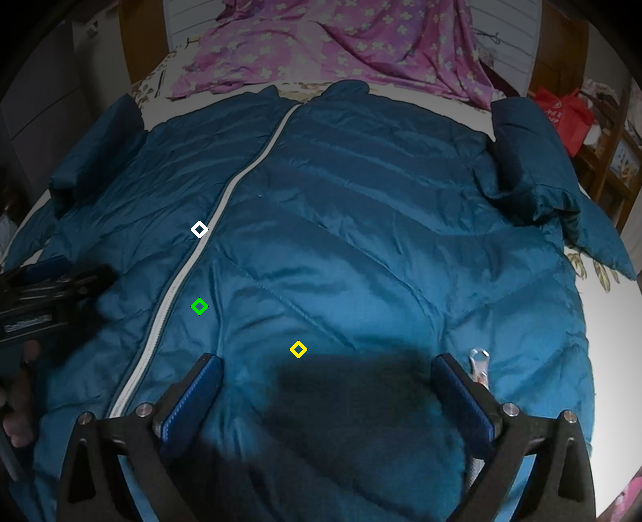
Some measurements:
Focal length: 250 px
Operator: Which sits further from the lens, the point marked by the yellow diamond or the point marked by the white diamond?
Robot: point marked by the white diamond
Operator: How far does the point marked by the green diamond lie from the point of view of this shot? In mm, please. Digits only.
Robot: 110
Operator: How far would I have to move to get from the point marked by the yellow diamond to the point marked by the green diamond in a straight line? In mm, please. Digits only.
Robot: 54
